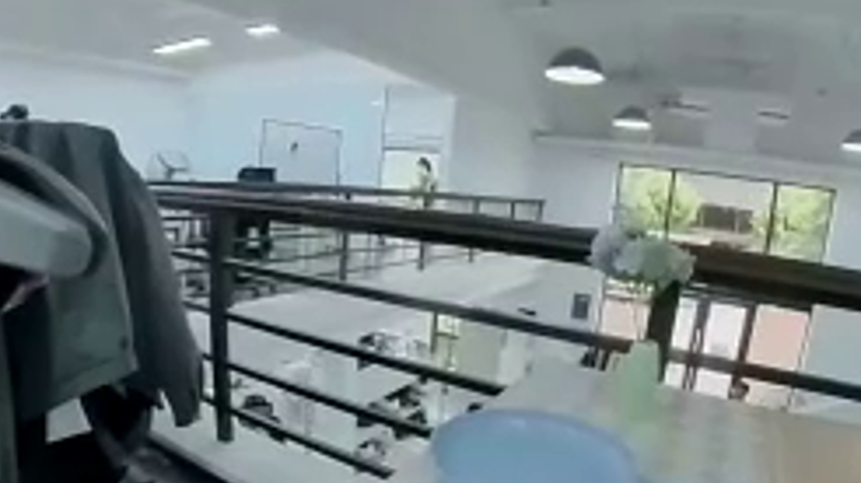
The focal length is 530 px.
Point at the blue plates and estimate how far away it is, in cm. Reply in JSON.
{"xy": [540, 467], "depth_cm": 63.5}
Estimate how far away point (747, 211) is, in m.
5.99
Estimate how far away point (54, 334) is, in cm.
87.4
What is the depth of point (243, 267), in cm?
165.8
